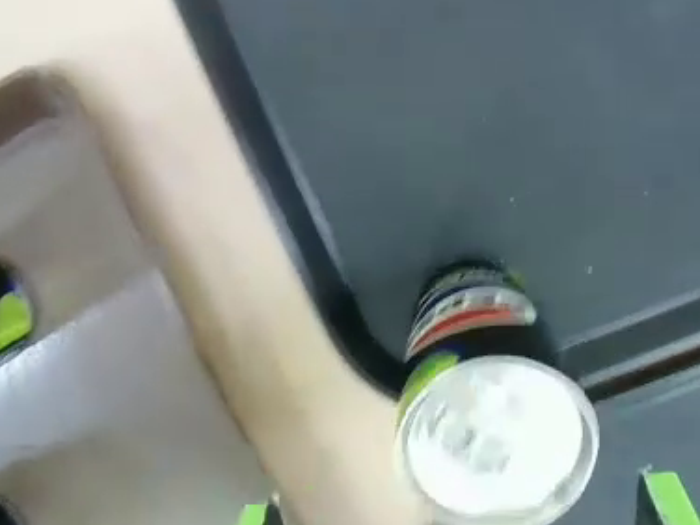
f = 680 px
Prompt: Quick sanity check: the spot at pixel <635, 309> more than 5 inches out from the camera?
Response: Yes

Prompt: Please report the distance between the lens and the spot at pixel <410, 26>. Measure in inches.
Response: About 9.8 inches

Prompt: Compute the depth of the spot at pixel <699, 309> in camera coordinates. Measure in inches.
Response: About 10.3 inches

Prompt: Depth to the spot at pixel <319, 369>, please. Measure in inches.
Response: About 11.5 inches

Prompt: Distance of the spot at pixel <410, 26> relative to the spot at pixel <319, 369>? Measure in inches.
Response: About 5.8 inches

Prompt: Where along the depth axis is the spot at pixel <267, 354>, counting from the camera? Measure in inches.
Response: About 11.5 inches

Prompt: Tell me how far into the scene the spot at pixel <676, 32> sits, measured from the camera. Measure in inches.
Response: About 9.2 inches

